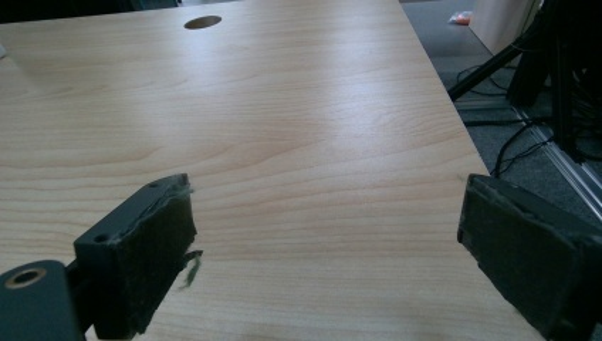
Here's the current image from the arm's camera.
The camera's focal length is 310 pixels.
Hey, which is nearer the camera, the surface at (533,259) or the surface at (73,219)?
(A) the surface at (533,259)
(B) the surface at (73,219)
(A) the surface at (533,259)

How far do you reckon the surface at (402,95) is from the surface at (533,259)?
(A) 25.9 cm
(B) 17.3 cm
(C) 38.8 cm
(D) 11.6 cm
(B) 17.3 cm

Of the surface at (280,161) and the surface at (402,95), which lies nearer to the camera?
(A) the surface at (402,95)
(B) the surface at (280,161)
(B) the surface at (280,161)

Looking at this photo, what's the depth of the surface at (169,158)?
(A) 9.4 cm
(B) 19.6 cm
(B) 19.6 cm

Please report the distance between the lens and the surface at (190,80).
(A) 16.6 cm
(B) 27.7 cm
(C) 46.3 cm
(D) 77.3 cm
(B) 27.7 cm

Estimate, in the real 3D scene, the distance from the surface at (280,161) to the surface at (190,80).
(A) 14.8 cm
(B) 31.3 cm
(A) 14.8 cm

I want to know how far the surface at (46,226) is from the camera.
(A) 16.4 cm
(B) 25.9 cm
(A) 16.4 cm

